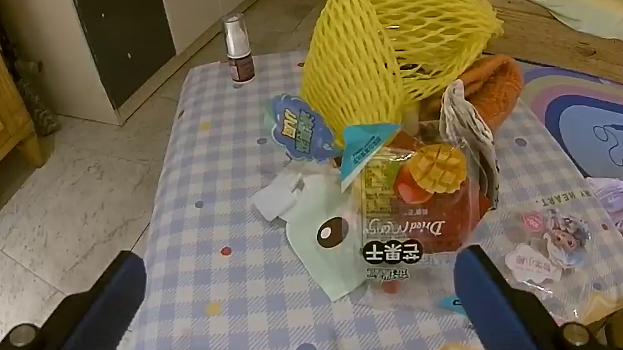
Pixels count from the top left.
With the small bottle as reference, camera depth of the dried-mango snack bag at (412, 216): closer.
With the small bottle as reference, camera depth of the blue round wrapper at (300, 128): closer.
Left/right direction to push the blue checked cloth at (231, 290) to the pale green wrapper at (331, 233): right.
